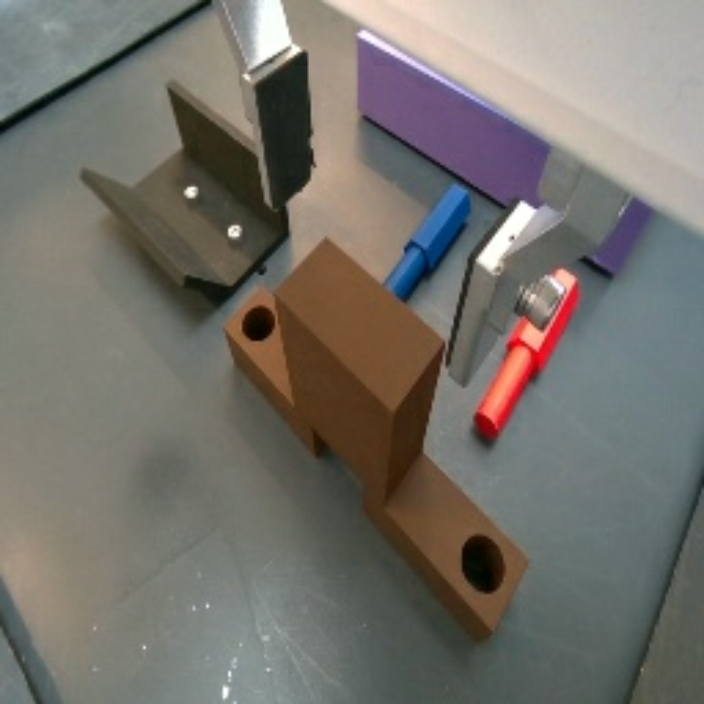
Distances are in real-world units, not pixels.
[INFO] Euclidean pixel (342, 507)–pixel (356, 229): 15.7 cm
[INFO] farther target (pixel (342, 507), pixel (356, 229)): pixel (356, 229)
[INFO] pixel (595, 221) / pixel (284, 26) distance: 10.2 cm
